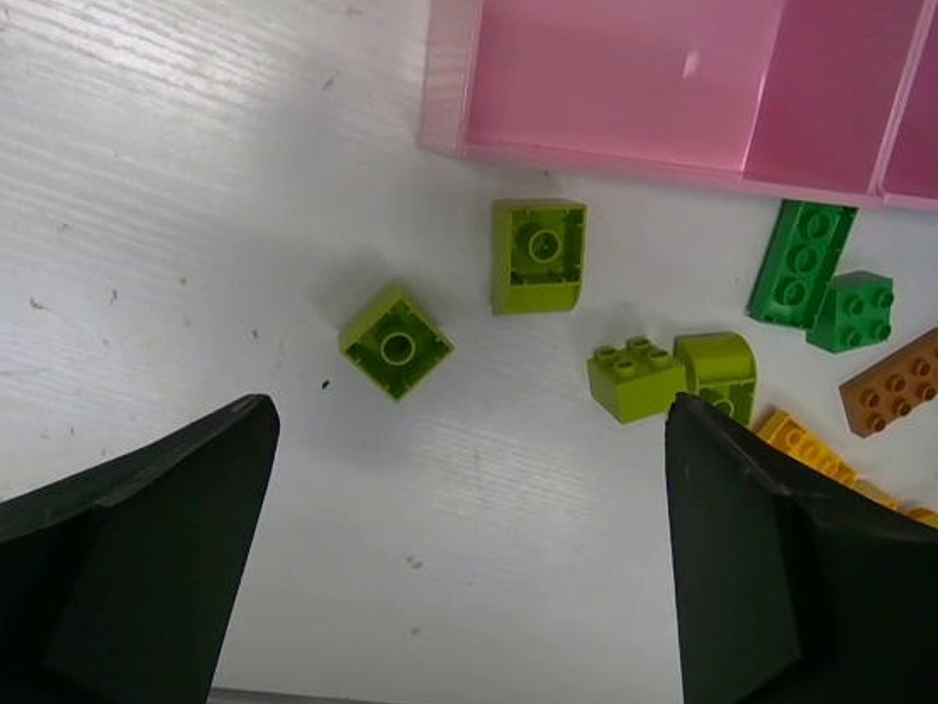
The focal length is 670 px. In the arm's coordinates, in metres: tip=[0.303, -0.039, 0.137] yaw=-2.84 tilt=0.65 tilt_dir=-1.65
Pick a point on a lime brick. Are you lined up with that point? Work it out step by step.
Lime brick: at (390, 340)
Going straight down, the gripper lands at: (376, 300)
Offset right in the picture ~ 0.006 m
Offset up in the picture ~ -0.015 m
Picture right, in the arm's axes = (cos(yaw), sin(yaw)) = (cos(-2.84), sin(-2.84)) = (-0.955, -0.297)
Picture up, in the arm's axes = (-sin(yaw), cos(yaw)) = (0.297, -0.955)
Move = offset right * picture right + offset up * picture up = 0.006 * (-0.955, -0.297) + (-0.015) * (0.297, -0.955) = (-0.010, 0.013) m
New position = tip + move = (0.303, -0.039) + (-0.010, 0.013) = (0.293, -0.026) m
Length of the move = sqrt((-0.010)**2 + 0.013**2) = 0.016 m
Lined up (within 0.02 m)? 0.016 < 0.02, so yes
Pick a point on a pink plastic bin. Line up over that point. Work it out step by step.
Pink plastic bin: at (801, 61)
Going straight down, the gripper lands at: (376, 300)
Offset right in the picture ~ 0.167 m
Offset up in the picture ~ 0.090 m
Picture right, in the arm's axes = (cos(yaw), sin(yaw)) = (cos(-2.84), sin(-2.84)) = (-0.955, -0.297)
Picture up, in the arm's axes = (-sin(yaw), cos(yaw)) = (0.297, -0.955)
Move = offset right * picture right + offset up * picture up = 0.167 * (-0.955, -0.297) + 0.090 * (0.297, -0.955) = (-0.133, -0.136) m
New position = tip + move = (0.303, -0.039) + (-0.133, -0.136) = (0.170, -0.175) m
Length of the move = sqrt((-0.133)**2 + (-0.136)**2) = 0.190 m
Lined up before moving (within 0.02 m)? 0.190 >= 0.02, so no
